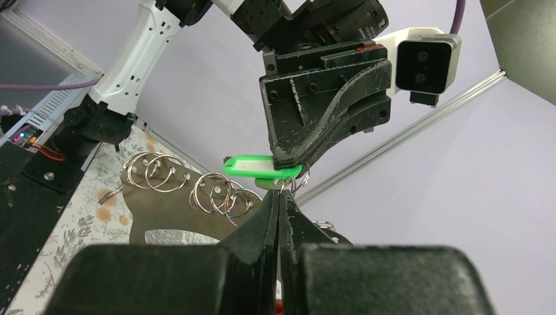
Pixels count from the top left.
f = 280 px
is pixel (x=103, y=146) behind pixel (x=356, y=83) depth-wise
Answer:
Yes
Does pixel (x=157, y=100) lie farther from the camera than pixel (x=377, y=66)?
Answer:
Yes
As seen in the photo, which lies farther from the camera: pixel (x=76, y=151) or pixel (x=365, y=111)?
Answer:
Farther: pixel (x=76, y=151)
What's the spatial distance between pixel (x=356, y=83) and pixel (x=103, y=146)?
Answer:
Best guess: 61.4 cm.
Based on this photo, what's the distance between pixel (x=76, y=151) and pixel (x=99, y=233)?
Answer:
It comes to 15.8 cm.
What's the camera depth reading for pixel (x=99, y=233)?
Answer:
Its depth is about 50.2 cm.
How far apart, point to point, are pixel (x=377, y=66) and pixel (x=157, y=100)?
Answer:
Roughly 76.5 cm.
